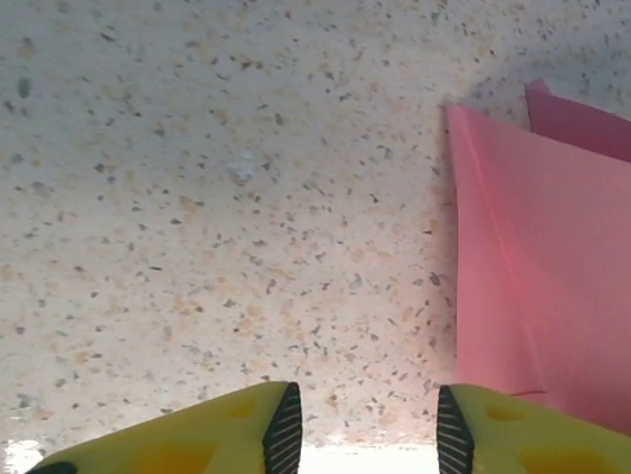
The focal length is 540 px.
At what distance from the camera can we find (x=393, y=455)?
0.185 meters

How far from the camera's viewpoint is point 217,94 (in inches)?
6.48

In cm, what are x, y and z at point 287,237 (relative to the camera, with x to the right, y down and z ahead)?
(-0.8, 0.0, 17.2)

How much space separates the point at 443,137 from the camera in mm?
176

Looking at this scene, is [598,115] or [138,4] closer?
[138,4]

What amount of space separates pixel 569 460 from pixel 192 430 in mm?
49

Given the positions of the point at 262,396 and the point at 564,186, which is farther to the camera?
the point at 564,186

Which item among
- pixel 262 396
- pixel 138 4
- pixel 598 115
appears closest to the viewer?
pixel 262 396

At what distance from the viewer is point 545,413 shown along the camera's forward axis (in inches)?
2.94

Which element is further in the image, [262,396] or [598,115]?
[598,115]

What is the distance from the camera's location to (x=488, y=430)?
0.232 ft

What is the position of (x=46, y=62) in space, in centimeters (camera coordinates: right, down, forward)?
(-7.6, -5.0, 15.7)

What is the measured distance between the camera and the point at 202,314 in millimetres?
171

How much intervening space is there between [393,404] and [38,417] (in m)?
0.108

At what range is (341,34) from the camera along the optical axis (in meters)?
0.168

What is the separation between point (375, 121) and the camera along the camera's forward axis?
17.3 cm

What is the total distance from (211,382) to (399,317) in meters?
0.063

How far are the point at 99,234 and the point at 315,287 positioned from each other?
66 mm

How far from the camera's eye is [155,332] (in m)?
0.169

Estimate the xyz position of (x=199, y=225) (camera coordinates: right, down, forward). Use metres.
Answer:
(-0.035, -0.004, 0.168)

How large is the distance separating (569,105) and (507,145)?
0.105 feet

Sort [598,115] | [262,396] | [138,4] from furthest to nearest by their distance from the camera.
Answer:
1. [598,115]
2. [138,4]
3. [262,396]

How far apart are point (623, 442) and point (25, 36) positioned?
0.171 meters
